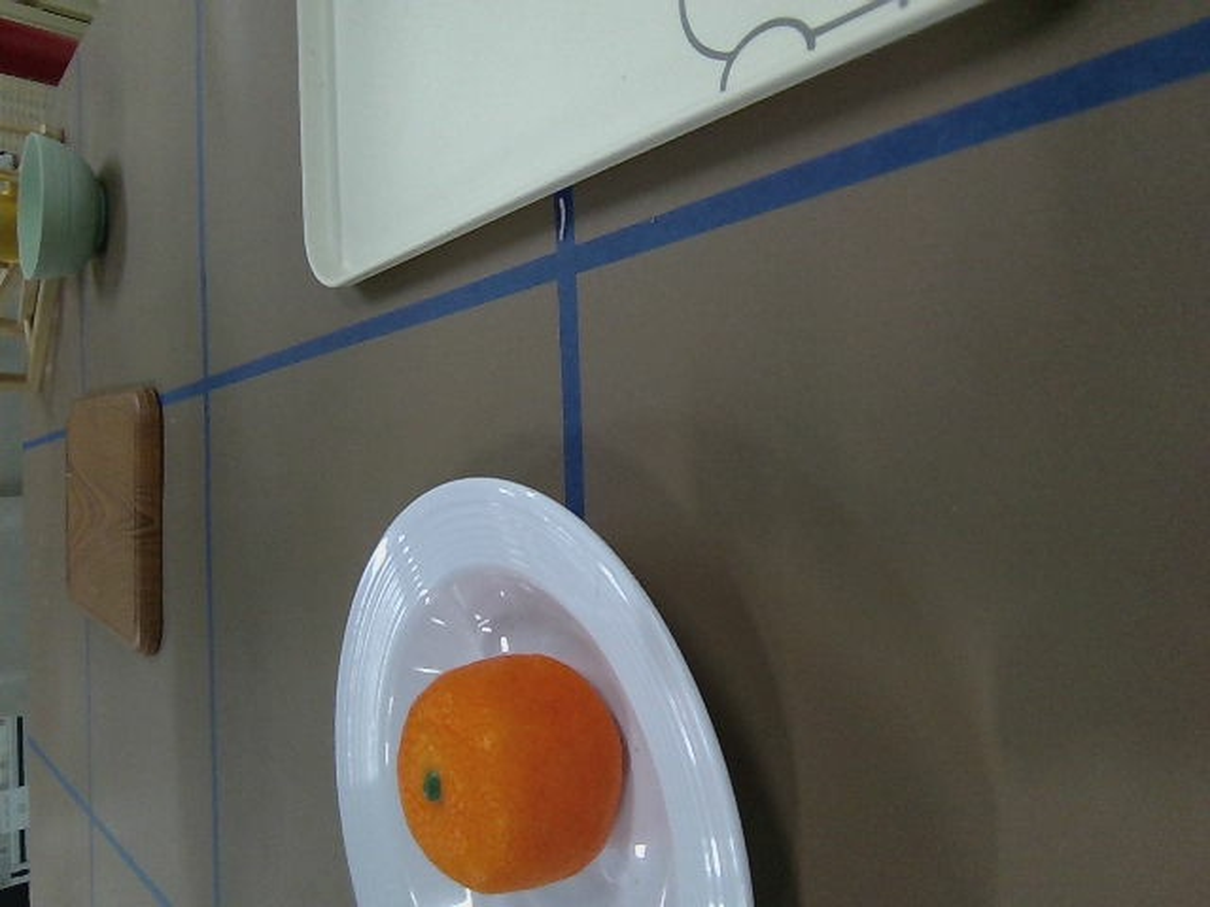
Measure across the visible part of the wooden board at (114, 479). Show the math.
Real size: about 20.4 cm
Edge pixels: (114, 393), (114, 630)
Size in the image = 630 - 393 = 237 px
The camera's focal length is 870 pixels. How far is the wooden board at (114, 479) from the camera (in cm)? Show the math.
Distance from the camera = focal length * real size / size in the image = 870 * 20.4 / 237 = 74.9 cm
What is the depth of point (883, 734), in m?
0.213
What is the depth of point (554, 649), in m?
0.295
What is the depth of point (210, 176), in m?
0.596
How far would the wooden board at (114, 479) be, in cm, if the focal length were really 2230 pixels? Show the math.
Distance from the camera = focal length * real size / size in the image = 2230 * 20.4 / 237 = 191.9 cm
